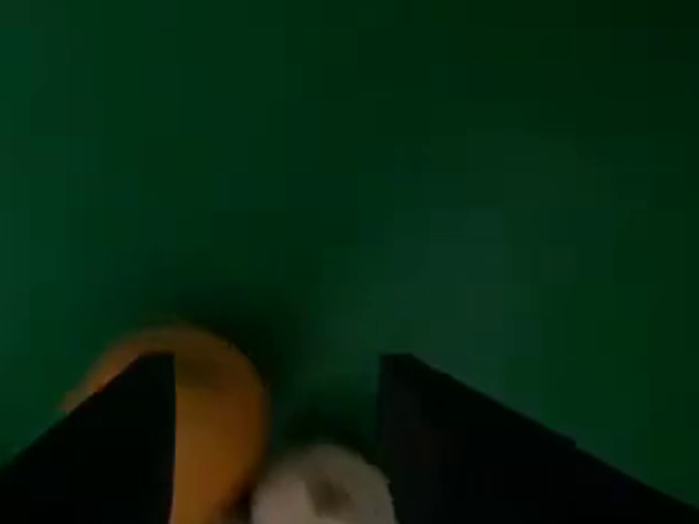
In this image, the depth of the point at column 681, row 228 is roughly 8 inches.
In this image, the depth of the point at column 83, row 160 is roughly 9 inches.
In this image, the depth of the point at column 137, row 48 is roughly 8 inches.
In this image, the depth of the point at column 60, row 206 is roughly 9 inches.
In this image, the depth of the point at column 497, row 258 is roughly 8 inches.
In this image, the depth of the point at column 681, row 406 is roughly 8 inches.
